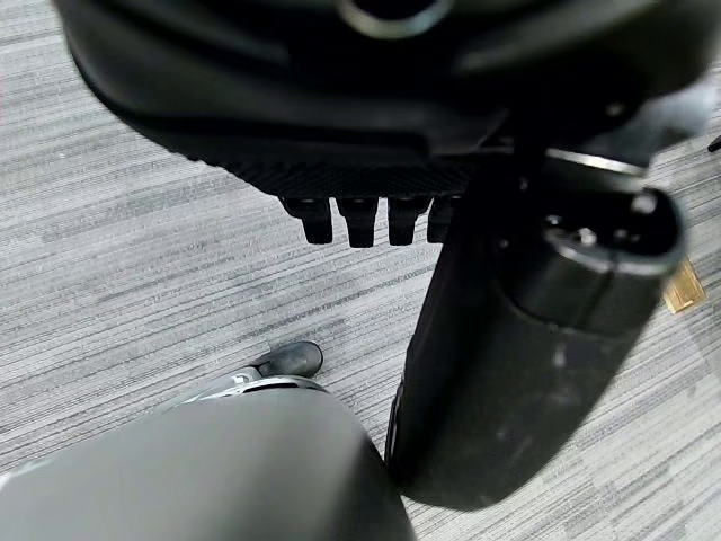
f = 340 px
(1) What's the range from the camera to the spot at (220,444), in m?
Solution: 0.108 m
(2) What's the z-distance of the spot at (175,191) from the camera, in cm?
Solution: 60.9 cm
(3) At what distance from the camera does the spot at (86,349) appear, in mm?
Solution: 547 mm
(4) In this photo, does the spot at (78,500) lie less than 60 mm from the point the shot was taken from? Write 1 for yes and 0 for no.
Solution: 0
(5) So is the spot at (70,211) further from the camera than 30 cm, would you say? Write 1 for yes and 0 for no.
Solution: 1
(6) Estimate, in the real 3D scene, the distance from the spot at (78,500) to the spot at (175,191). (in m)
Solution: 0.632 m
